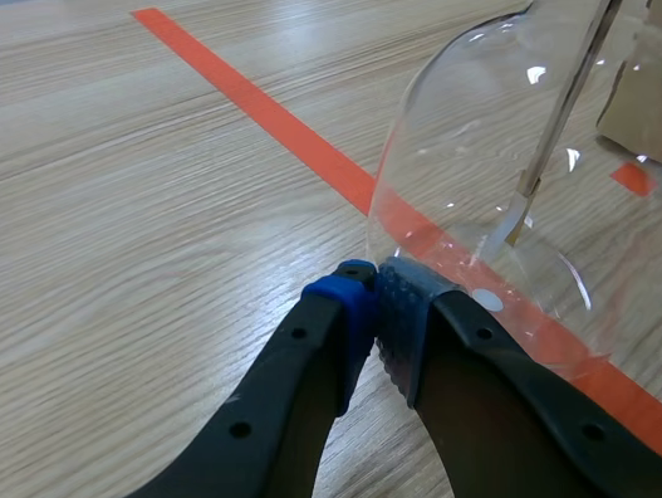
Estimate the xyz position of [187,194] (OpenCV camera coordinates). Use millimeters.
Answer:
(-63, -24, 219)

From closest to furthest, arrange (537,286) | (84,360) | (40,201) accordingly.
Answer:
(84,360) → (537,286) → (40,201)

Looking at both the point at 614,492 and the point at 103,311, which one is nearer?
the point at 614,492

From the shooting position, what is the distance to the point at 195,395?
153mm

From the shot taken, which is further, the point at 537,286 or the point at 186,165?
the point at 186,165

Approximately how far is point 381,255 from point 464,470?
11.0 cm

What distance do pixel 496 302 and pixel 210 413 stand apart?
107mm

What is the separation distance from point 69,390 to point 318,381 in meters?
0.104

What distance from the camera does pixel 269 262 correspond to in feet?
0.630

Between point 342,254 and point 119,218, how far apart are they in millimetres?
95

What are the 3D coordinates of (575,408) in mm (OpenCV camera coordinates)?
(36, 23, 70)

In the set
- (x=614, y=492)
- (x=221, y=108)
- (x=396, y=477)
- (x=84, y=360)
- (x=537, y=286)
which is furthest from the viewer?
(x=221, y=108)

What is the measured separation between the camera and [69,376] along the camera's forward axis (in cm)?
15.6

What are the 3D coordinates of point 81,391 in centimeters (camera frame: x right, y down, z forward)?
(-7.8, 4.4, 15.3)

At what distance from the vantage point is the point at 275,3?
0.376 metres

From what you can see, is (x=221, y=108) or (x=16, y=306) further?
(x=221, y=108)

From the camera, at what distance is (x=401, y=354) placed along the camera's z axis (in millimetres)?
115

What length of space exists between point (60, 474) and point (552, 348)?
157mm

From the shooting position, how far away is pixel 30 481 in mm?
134

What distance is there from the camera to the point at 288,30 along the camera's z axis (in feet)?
1.122

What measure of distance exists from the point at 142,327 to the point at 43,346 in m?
0.032

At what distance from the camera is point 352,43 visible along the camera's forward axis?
0.331 meters

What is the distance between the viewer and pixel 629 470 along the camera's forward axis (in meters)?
0.059
